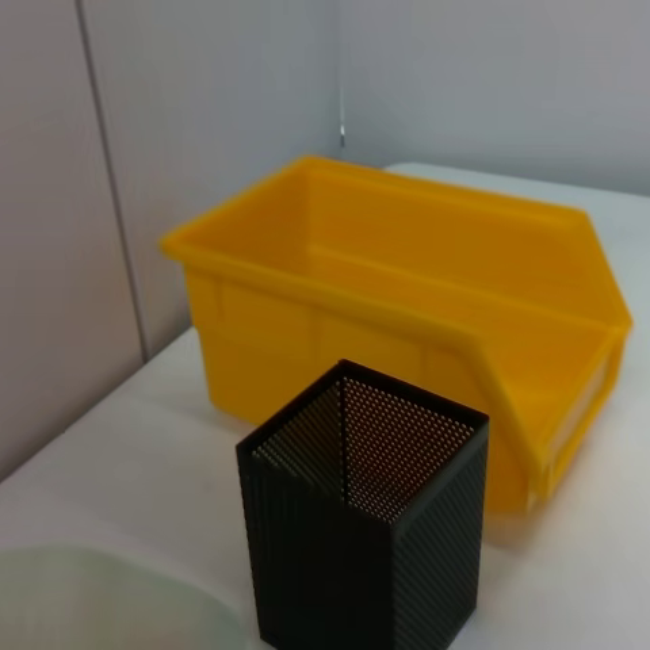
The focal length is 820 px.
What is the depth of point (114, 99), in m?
0.485
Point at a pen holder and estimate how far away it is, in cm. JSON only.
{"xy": [366, 542], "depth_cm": 28.4}
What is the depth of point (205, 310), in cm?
45.0
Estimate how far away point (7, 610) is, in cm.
34.4
